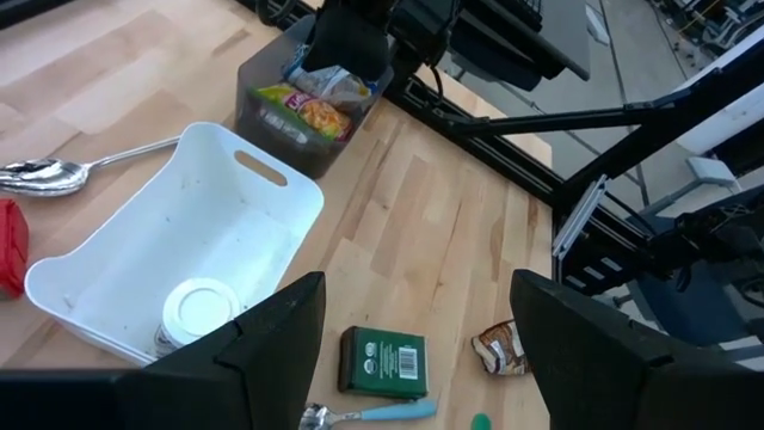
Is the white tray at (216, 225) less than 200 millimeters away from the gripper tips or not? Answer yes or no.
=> No
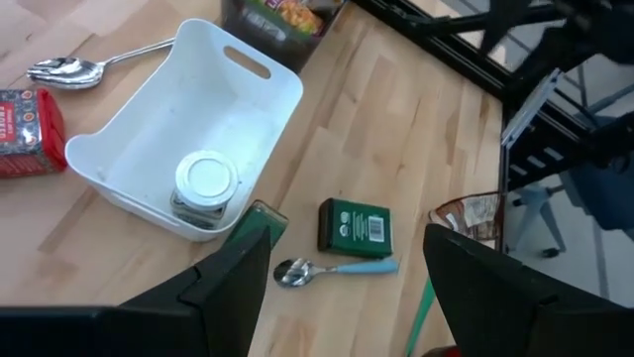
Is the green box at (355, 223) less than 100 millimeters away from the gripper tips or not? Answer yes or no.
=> No
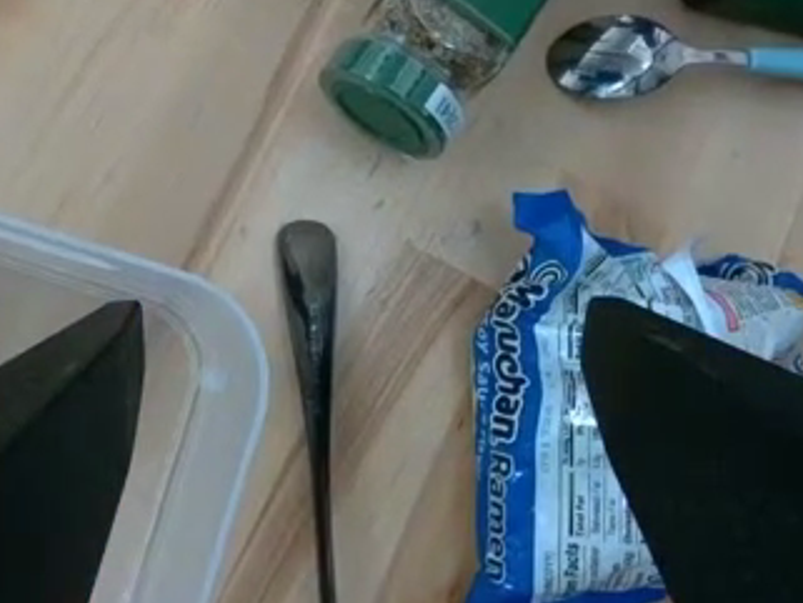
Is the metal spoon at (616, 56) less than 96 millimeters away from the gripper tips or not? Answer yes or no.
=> No
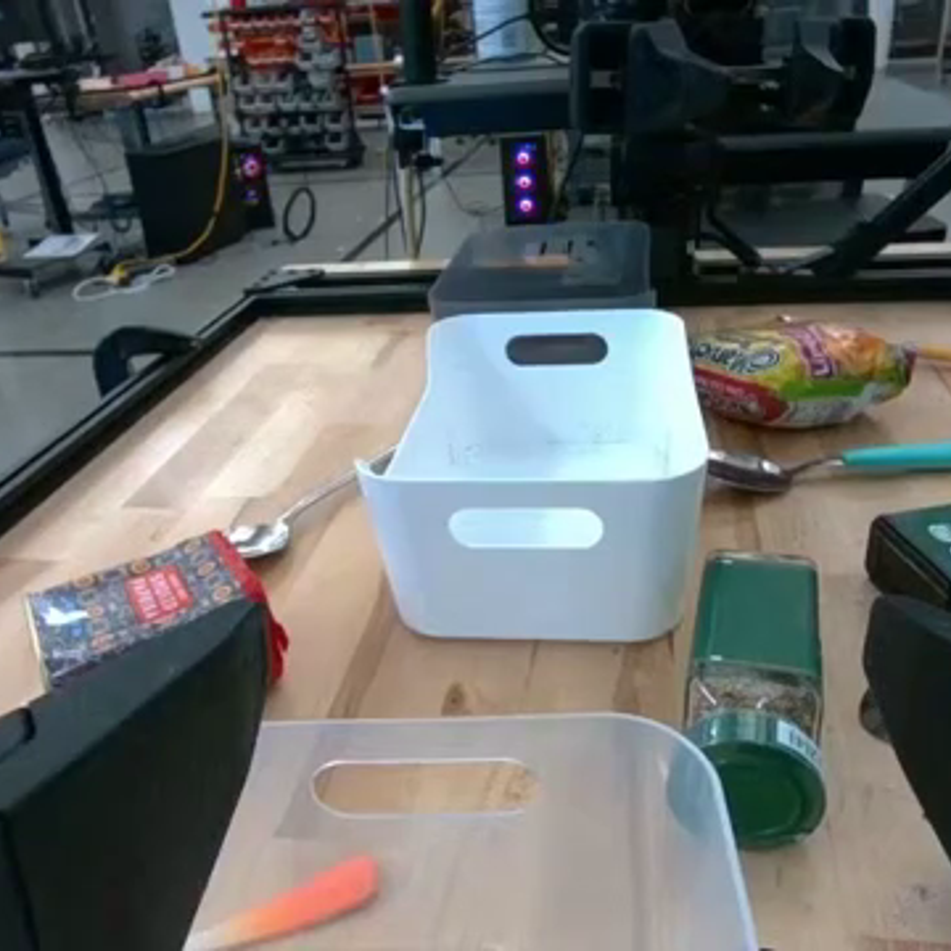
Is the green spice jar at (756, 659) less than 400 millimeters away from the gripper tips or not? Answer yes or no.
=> Yes
